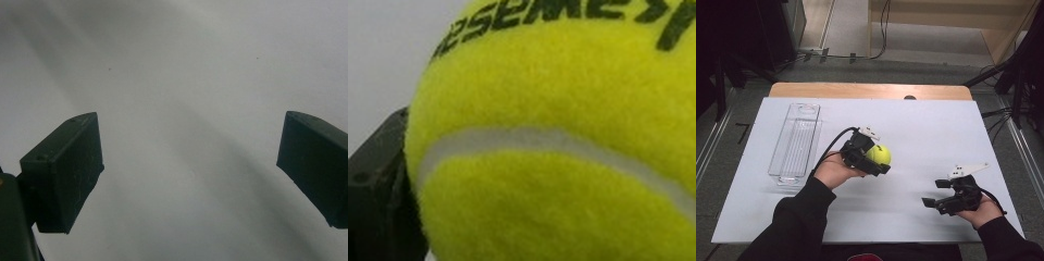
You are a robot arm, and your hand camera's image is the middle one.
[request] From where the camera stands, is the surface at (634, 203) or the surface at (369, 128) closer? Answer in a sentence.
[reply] In this photo, of the surface at (634, 203) and the surface at (369, 128), the one closer to the camera is the surface at (634, 203).
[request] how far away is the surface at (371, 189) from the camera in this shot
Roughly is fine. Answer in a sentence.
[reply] The z-distance from the camera to the surface at (371, 189) is 3 inches.
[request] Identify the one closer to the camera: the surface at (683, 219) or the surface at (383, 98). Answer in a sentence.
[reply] From the camera's viewpoint, the closer of the surface at (683, 219) and the surface at (383, 98) is the surface at (683, 219).
